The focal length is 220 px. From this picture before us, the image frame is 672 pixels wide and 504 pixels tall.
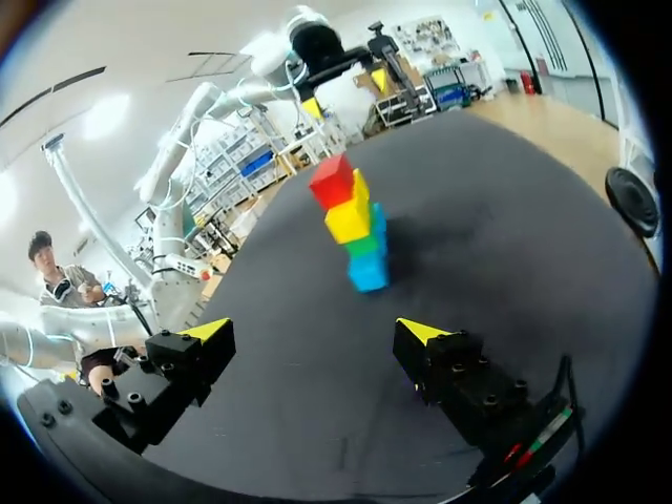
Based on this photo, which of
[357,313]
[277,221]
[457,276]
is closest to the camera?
[457,276]

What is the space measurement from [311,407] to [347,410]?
0.034 metres

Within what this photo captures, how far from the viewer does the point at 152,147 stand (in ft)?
9.518

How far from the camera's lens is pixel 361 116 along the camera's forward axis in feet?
11.787

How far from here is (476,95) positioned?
2.589m

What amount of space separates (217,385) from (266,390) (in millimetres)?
88

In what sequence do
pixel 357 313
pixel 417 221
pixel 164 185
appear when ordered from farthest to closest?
pixel 164 185, pixel 417 221, pixel 357 313

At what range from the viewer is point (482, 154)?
28.1cm

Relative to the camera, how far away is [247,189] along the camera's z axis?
459.5 centimetres

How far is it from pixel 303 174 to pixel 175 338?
28.13 inches

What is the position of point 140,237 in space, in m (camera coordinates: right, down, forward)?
(-4.454, -0.155, 4.123)

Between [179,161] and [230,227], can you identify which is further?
[230,227]

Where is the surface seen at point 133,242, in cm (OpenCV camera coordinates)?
(-458.9, -5.1, 400.3)

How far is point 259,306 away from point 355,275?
164 millimetres

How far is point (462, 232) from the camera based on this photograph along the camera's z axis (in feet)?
0.679

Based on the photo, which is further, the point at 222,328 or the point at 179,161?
the point at 179,161

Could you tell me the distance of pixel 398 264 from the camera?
0.229 m

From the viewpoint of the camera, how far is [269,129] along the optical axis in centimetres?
407.4

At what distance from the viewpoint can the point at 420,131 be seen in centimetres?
49.5

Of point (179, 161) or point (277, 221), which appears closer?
point (277, 221)

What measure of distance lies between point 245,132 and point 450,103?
4052 mm

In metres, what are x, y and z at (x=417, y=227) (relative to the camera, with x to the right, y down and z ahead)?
(0.118, -0.021, 0.255)

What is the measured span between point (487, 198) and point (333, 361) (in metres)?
0.257
